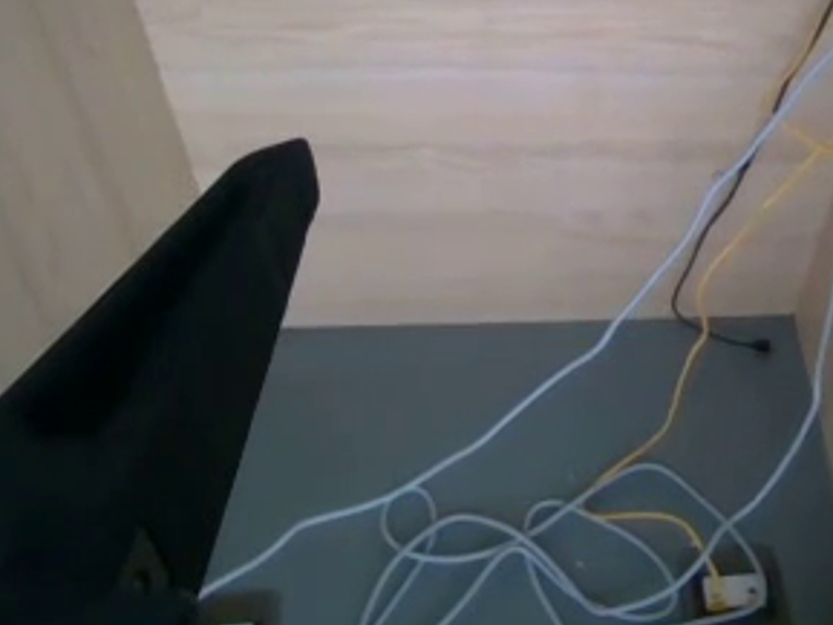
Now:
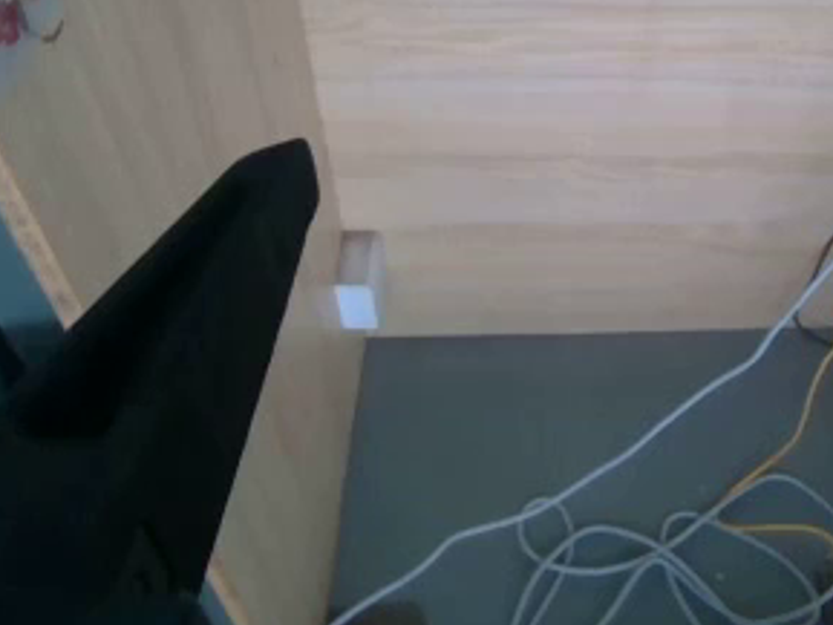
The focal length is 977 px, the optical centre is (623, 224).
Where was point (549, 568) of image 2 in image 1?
[407, 556]
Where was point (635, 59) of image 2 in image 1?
[476, 46]
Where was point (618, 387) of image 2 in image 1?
[496, 376]
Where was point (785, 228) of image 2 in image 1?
[655, 218]
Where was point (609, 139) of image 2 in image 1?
[463, 127]
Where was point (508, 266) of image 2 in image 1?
[381, 255]
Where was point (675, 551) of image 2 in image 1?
[536, 539]
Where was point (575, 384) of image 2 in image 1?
[453, 373]
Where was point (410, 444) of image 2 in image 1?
[284, 431]
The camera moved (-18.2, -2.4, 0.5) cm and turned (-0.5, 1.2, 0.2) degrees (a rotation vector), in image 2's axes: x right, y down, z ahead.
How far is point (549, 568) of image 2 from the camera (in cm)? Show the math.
In image 1: (407, 556)
Lens distortion: small
Corrected for the turn = (407, 556) rotated by (0.5, -1.2, -0.2) degrees = (387, 549)
Disparity in x = 387 - 549 = -162 px
Pixels from centre = 387 - 623 = -236 px
Depth = (focal length * move right - pixels from centre * move ahead) / disparity = (977 * (-18.2) - (-236) * 0.5) / (-162) = (-17781.4 - (-118)) / (-162) = -17663.4 / (-162) = 109.0 cm
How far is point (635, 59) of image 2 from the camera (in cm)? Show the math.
In image 1: (476, 46)
Lens distortion: small
Corrected for the turn = (476, 46) rotated by (0.5, -1.2, -0.2) degrees = (454, 37)
Disparity in x = 454 - 635 = -181 px
Pixels from centre = 454 - 623 = -169 px
Depth = (focal length * move right - pixels from centre * move ahead) / disparity = (977 * (-18.2) - (-169) * 0.5) / (-181) = (-17781.4 - (-84.5)) / (-181) = -17696.9 / (-181) = 97.8 cm
